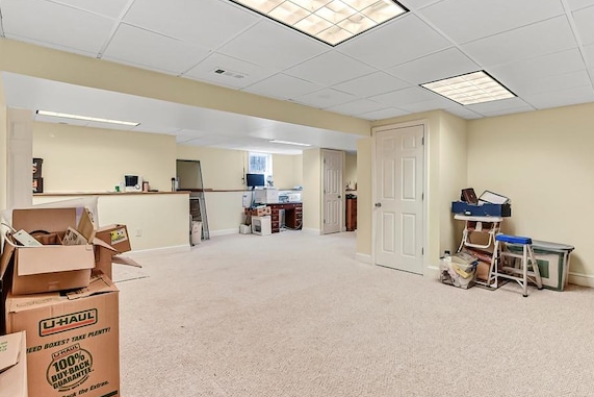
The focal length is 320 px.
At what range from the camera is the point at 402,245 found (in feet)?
16.1

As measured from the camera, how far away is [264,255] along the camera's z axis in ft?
19.6

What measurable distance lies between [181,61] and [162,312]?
2423mm

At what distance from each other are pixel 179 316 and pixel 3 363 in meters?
2.15

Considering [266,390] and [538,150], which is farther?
[538,150]

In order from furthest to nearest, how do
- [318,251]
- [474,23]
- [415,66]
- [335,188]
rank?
1. [335,188]
2. [318,251]
3. [415,66]
4. [474,23]

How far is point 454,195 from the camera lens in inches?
189

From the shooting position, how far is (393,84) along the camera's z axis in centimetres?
334

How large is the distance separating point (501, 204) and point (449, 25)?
300cm

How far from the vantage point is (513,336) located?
2783 millimetres

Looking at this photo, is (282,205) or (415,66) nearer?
(415,66)

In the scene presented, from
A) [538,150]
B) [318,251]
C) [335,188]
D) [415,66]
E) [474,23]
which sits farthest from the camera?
[335,188]

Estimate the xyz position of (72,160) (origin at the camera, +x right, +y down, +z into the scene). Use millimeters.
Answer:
(-3869, -649, 5610)

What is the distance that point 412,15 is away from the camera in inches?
77.9

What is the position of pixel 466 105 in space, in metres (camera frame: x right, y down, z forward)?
(2.23, -1.22, 4.22)

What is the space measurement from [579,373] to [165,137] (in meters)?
6.78

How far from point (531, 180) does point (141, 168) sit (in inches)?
258

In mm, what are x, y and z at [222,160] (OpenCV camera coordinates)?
(-1980, -996, 8567)

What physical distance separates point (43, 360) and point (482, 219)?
4.58 meters

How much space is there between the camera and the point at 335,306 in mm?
3472

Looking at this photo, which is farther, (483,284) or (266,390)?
(483,284)

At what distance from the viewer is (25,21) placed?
2072 mm

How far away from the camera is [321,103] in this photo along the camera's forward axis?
4.09m
